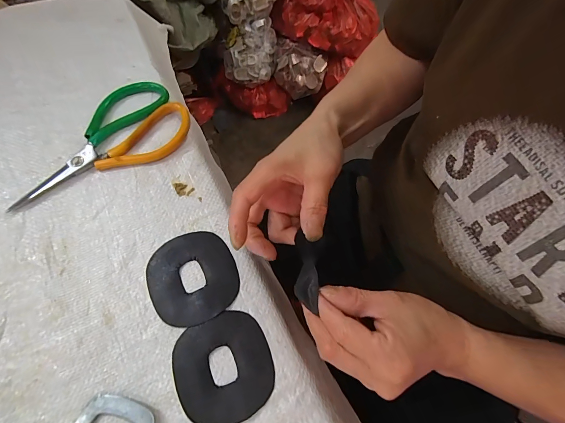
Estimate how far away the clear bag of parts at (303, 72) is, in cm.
114.2
